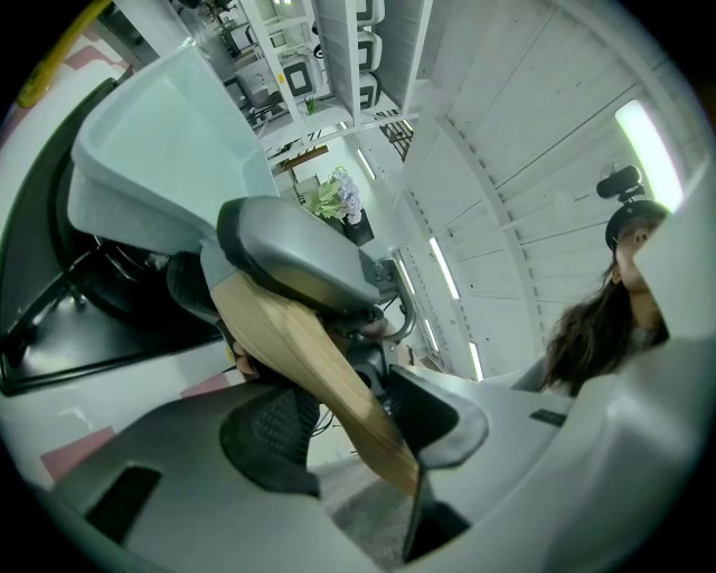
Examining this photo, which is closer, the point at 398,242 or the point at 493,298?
the point at 493,298

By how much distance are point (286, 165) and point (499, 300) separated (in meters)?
5.135

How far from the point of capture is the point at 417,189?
3136mm

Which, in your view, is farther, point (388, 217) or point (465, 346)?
point (388, 217)

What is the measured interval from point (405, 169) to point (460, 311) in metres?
3.217

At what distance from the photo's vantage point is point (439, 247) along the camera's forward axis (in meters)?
2.718

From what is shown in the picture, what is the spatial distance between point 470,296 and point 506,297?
3.016ft

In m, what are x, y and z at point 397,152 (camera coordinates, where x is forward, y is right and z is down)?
(3.165, 0.905, -3.029)

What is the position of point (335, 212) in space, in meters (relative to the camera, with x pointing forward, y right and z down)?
(0.391, -0.054, -0.184)

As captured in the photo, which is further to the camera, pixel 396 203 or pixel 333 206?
pixel 396 203

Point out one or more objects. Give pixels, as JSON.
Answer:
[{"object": "handle", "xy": [324, 381]}]

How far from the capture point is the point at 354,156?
13.318 ft

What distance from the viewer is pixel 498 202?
1489 millimetres

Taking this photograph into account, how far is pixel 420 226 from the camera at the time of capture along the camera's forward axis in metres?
3.509

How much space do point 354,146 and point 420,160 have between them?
8.762ft

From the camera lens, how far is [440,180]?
7.749 ft

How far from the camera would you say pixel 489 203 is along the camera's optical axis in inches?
59.45

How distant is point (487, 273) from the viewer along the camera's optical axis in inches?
88.83
